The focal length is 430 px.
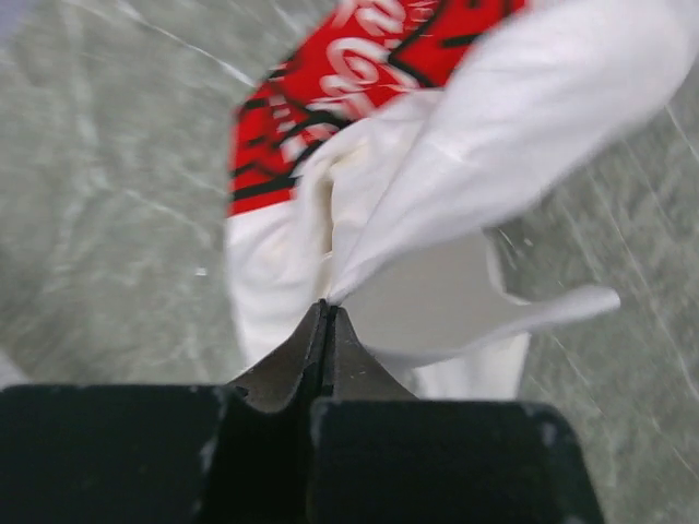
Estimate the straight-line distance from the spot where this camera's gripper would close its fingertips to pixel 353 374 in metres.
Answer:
0.06

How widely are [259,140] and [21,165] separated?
0.21 metres

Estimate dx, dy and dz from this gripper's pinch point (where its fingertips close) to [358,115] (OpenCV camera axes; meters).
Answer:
(0.014, -0.126, 0.160)

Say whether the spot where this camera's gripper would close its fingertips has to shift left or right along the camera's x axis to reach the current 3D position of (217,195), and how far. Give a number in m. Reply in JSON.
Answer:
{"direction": "left", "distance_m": 0.099}

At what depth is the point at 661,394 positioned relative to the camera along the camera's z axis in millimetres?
311

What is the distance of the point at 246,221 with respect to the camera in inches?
12.52

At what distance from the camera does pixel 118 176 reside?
352 millimetres

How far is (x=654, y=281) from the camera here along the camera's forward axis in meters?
0.31

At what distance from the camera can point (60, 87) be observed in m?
0.36

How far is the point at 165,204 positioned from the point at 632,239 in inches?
14.37

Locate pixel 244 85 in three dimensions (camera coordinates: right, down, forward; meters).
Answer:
(-0.085, -0.146, 0.347)

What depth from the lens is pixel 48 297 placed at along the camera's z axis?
0.35 meters

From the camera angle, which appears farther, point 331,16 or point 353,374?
point 331,16

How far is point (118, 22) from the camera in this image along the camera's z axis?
0.36m

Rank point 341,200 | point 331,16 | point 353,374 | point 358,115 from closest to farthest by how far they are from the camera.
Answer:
point 353,374 < point 341,200 < point 358,115 < point 331,16

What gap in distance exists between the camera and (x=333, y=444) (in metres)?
0.03

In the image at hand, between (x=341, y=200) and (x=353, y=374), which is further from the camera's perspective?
(x=341, y=200)

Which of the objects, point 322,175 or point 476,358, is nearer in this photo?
point 322,175

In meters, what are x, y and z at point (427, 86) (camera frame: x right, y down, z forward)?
(0.056, -0.125, 0.299)

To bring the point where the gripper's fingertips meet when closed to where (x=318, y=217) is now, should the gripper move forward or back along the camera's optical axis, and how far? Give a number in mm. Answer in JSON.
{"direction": "forward", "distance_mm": 133}

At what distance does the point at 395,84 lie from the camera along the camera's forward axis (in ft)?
1.00

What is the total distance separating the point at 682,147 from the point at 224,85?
1.175 feet

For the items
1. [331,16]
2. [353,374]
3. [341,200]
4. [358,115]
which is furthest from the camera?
[331,16]

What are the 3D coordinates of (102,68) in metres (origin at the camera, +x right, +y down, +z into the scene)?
(-0.208, -0.167, 0.358)

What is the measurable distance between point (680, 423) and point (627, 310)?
0.292ft

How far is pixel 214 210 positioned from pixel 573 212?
27.9 cm

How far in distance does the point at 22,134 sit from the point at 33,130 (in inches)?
0.41
